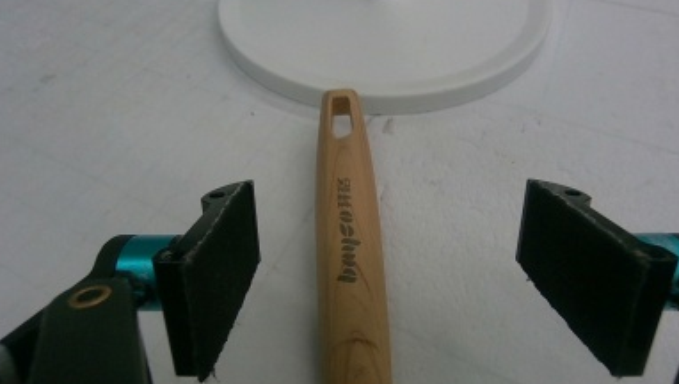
### I'm trying to figure out if the spot at 2,20 or the spot at 447,230 is closer to the camera. Which?
The spot at 447,230

### I'd like the distance from the camera to the wooden handle. If it isn't there, say null.
130mm

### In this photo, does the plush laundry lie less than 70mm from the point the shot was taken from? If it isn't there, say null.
null

